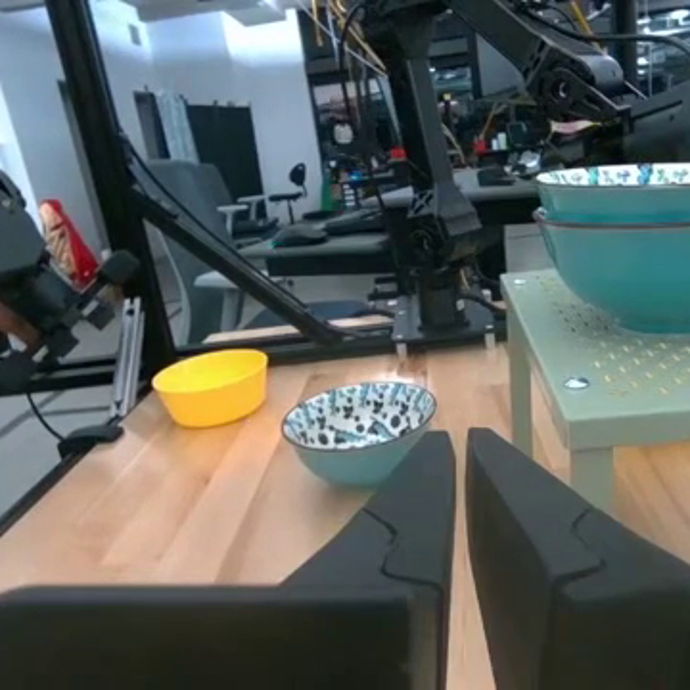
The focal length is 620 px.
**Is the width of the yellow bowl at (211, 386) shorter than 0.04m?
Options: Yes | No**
No

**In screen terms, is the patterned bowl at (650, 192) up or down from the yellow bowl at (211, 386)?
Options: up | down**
up

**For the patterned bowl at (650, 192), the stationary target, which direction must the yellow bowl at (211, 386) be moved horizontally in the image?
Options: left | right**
right

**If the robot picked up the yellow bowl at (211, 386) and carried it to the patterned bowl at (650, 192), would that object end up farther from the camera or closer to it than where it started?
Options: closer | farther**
closer

